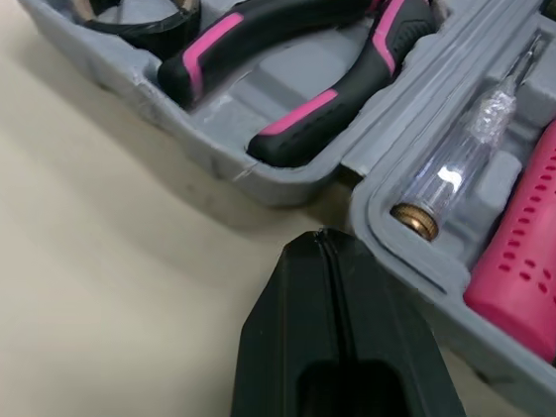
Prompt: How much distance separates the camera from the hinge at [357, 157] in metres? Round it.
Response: 0.10

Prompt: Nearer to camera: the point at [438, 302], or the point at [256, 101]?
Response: point at [438, 302]

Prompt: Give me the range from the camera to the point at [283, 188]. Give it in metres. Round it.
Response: 0.10

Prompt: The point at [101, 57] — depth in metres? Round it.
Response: 0.11

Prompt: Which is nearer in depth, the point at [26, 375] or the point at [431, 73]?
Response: point at [26, 375]

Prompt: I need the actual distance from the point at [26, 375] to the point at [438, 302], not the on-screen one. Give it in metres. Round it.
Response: 0.09

